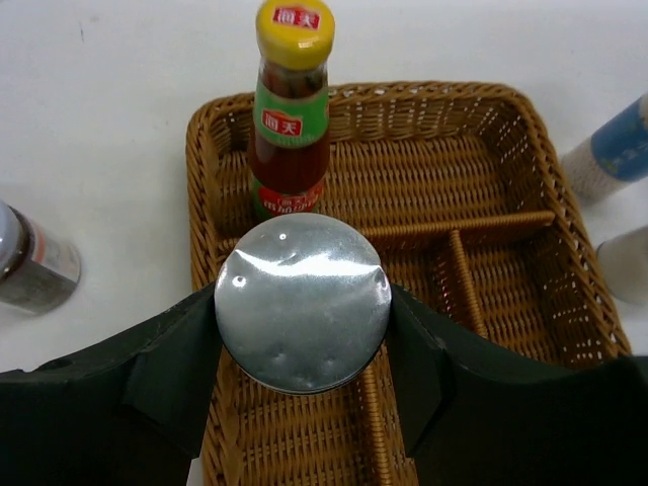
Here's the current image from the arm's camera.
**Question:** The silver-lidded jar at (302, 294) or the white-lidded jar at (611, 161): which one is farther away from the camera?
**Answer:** The white-lidded jar.

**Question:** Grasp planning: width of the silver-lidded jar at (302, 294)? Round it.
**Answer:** Approximately 6 cm.

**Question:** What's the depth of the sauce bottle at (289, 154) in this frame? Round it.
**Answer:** Approximately 22 cm.

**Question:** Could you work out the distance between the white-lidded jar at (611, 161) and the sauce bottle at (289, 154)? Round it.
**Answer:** Approximately 30 cm.

